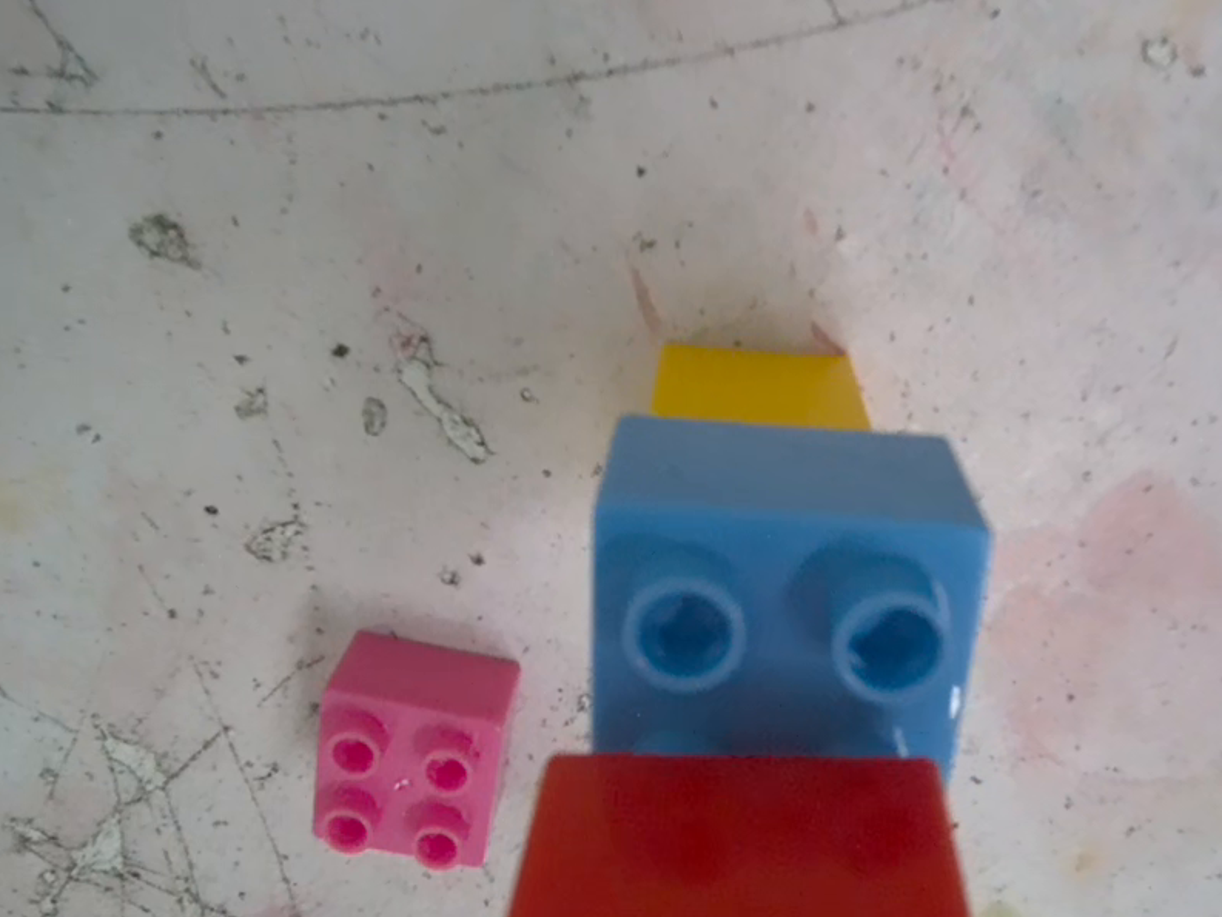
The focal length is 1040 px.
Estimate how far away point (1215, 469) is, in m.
0.182
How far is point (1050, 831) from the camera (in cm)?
21.6
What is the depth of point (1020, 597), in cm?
19.3
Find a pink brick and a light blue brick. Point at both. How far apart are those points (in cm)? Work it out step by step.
Pink brick: at (412, 740), depth ≈ 18.2 cm
Light blue brick: at (792, 554), depth ≈ 8.2 cm
Gap in the image plane ≈ 6.9 cm
Depth gap = 18.2 − 8.2 = 10.0 cm
Total distance = √(gap in the image plane² + depth gap²) = √(6.9² + 10.0²) = 12.1 cm
